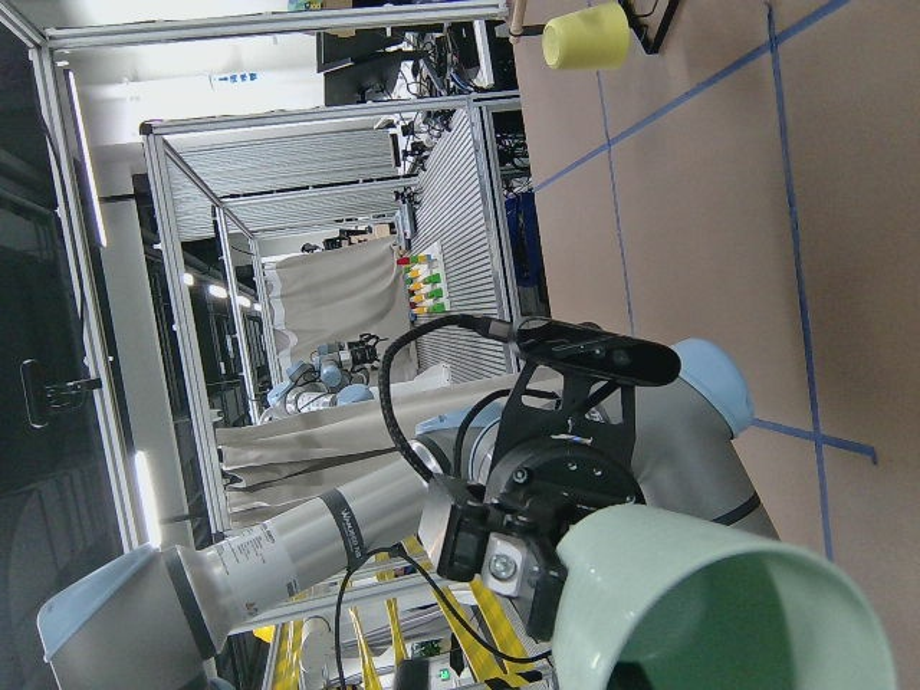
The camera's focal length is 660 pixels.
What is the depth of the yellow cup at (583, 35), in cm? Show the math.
True size ≈ 10.2 cm
Edges: (544, 35), (630, 35)
Apparent size = 630 - 544 = 86 px
Depth = focal length * true size / apparent size = 660 * 10.2 / 86 = 78.3 cm
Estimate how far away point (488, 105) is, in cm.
205.6
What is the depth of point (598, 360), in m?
0.329
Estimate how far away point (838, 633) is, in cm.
20.5
